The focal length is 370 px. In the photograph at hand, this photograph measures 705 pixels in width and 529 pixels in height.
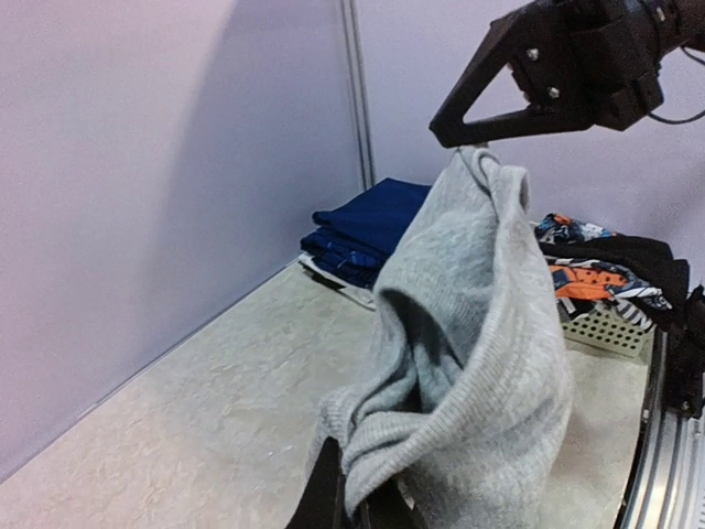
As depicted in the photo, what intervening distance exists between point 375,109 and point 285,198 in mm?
306

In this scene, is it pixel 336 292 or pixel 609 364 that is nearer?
pixel 609 364

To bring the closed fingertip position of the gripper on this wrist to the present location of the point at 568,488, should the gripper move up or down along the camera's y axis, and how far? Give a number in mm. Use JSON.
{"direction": "down", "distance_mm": 213}

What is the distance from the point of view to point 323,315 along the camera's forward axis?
25.40 inches

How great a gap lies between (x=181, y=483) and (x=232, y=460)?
0.079m

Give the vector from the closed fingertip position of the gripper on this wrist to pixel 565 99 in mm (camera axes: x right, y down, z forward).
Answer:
(103, -129, 57)

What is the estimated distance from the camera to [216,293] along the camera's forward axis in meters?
0.683

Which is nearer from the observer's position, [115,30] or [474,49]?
[115,30]

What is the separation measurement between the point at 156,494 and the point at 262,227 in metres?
0.518

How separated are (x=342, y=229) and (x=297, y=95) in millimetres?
300

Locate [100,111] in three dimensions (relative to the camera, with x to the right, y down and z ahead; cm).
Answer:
(-35.6, -21.0, 42.8)

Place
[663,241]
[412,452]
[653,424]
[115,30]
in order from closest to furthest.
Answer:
[412,452] → [653,424] → [115,30] → [663,241]

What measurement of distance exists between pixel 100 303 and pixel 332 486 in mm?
585

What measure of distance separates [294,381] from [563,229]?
1.747ft

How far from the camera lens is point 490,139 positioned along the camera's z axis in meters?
0.171

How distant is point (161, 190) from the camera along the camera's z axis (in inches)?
21.41

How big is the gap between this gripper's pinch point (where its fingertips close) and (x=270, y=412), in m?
0.438

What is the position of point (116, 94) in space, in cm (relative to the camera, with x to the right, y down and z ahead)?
(-33.9, -23.9, 43.7)

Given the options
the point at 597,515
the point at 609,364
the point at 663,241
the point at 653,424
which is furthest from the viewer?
the point at 663,241

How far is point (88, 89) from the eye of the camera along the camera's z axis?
15.81 inches

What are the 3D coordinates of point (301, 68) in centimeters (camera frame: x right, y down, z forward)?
(-9.8, -38.4, 68.9)

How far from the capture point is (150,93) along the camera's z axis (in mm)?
478

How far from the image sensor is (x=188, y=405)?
1.654 ft

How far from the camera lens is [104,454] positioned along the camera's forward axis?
42.4cm

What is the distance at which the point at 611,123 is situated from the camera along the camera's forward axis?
13.9 centimetres

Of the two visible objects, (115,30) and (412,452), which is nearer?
(412,452)

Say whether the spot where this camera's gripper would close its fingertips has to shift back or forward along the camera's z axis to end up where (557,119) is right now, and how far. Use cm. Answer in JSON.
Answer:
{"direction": "forward", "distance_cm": 6.3}
